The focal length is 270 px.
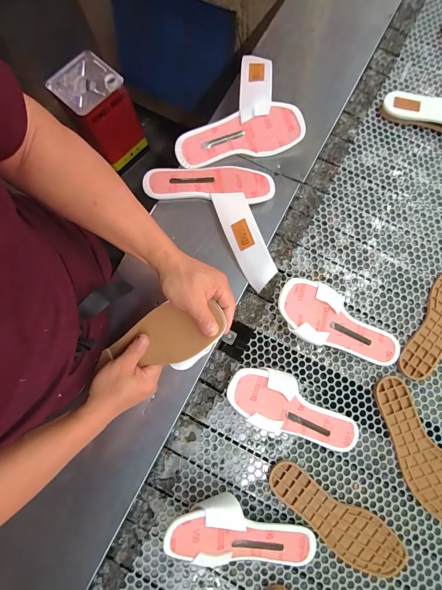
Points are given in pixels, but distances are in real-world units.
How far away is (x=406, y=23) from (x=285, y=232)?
0.623m

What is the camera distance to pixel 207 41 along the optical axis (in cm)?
108.9

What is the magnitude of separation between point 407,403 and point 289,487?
0.261m

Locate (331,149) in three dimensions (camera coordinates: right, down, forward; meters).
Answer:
(0.243, -0.310, 0.620)

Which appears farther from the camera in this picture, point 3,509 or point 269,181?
point 269,181

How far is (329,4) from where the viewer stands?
70.7 cm

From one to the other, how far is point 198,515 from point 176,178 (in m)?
0.595

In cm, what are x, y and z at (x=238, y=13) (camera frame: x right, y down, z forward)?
(6.3, -87.9, 95.8)

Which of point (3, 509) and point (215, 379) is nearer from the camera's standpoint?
point (3, 509)

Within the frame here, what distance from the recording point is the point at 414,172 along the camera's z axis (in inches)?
23.39

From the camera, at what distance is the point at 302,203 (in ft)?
1.934

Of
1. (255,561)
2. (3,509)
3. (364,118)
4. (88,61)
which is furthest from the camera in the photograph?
(88,61)

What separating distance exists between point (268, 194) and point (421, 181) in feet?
1.109

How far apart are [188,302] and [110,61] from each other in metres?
1.446

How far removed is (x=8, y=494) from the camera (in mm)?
293

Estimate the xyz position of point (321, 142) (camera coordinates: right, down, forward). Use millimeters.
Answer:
(210, -308, 590)

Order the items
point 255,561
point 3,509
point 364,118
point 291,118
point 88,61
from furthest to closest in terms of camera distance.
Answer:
1. point 88,61
2. point 364,118
3. point 291,118
4. point 255,561
5. point 3,509

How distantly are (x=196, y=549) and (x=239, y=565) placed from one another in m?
0.107

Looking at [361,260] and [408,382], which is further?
[361,260]

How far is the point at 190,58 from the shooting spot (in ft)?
3.822

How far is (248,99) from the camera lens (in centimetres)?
57.8

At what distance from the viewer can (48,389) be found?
11.92 inches

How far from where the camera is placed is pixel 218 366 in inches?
20.02
